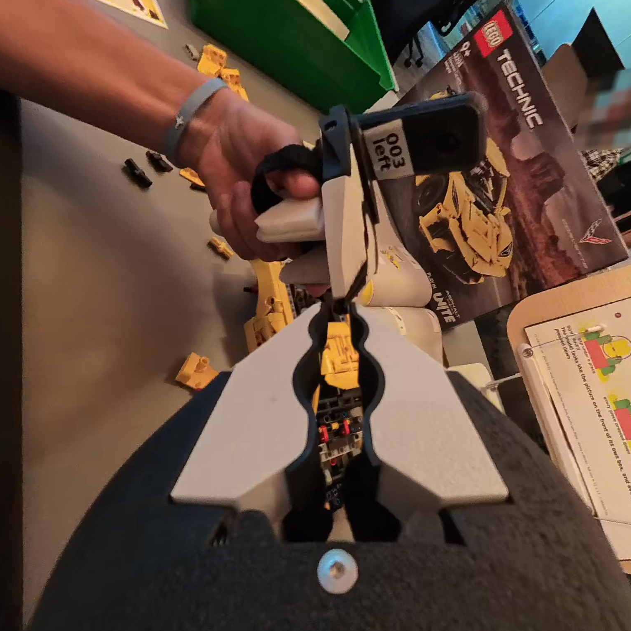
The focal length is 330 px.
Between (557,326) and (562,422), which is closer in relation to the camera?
(562,422)

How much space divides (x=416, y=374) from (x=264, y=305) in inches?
8.91

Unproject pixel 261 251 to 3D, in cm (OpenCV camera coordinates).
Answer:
(-3.7, -4.3, 23.9)

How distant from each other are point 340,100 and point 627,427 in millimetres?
611

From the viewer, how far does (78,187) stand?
28.8 centimetres

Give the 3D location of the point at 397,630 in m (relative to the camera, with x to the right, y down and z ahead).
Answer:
(0.011, 0.041, 0.040)

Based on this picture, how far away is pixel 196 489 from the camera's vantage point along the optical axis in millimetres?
64

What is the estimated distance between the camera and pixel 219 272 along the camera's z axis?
336 mm

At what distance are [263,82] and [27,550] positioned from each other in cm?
56.4

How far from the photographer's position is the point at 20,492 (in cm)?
19.1

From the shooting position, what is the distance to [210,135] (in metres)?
0.25

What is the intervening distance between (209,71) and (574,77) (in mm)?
1959

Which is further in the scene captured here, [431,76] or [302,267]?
[431,76]

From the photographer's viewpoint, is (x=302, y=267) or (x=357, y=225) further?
(x=302, y=267)

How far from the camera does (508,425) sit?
0.239ft

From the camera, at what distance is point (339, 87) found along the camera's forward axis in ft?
1.78

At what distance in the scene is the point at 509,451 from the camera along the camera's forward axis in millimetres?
67

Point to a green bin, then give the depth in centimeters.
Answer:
(281,17), 44.9 centimeters
